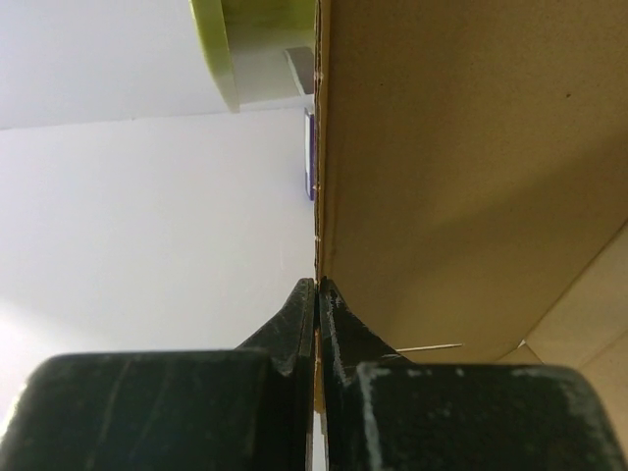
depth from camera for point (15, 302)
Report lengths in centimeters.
70.1 cm
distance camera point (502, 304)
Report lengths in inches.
8.1 in
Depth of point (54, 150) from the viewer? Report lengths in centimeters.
78.2 cm
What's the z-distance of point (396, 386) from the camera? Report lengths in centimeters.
3.2 cm
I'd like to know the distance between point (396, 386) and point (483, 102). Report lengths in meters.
0.111 m
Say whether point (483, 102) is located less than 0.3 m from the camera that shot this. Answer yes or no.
Yes
